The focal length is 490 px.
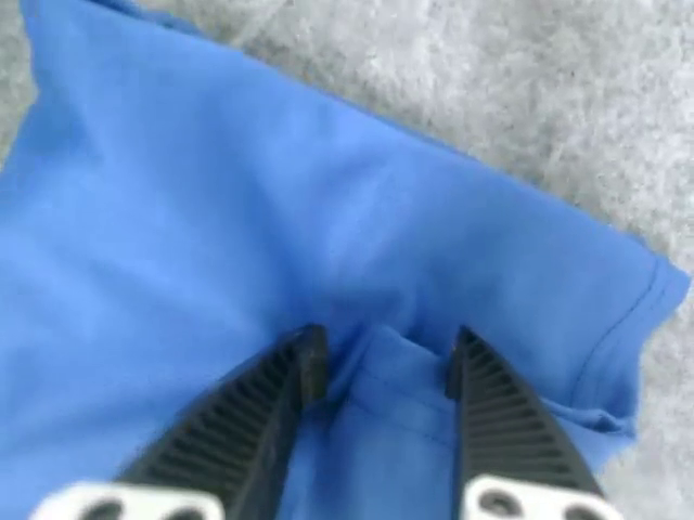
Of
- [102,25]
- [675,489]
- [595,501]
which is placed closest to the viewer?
[595,501]

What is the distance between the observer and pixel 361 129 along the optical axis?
0.397 ft

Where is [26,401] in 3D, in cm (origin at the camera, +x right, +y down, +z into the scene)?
(-8.3, 3.5, 12.2)

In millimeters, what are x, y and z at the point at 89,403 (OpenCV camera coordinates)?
(-68, 36, 124)

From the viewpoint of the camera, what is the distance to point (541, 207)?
0.421 feet

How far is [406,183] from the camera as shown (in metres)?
0.124

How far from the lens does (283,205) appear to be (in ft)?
0.404

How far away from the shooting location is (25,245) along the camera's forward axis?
0.386 feet

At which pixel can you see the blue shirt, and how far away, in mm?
(217, 216), 121 mm

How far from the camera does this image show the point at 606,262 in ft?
0.439

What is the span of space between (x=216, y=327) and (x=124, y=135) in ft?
0.168

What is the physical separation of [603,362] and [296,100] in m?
0.112

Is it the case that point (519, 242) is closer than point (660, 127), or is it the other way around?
point (519, 242)

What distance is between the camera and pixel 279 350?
4.49 inches

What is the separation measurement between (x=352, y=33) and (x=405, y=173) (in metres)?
0.046

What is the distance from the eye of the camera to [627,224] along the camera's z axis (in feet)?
0.517

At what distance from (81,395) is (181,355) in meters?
0.026

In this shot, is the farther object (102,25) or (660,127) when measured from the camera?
(660,127)
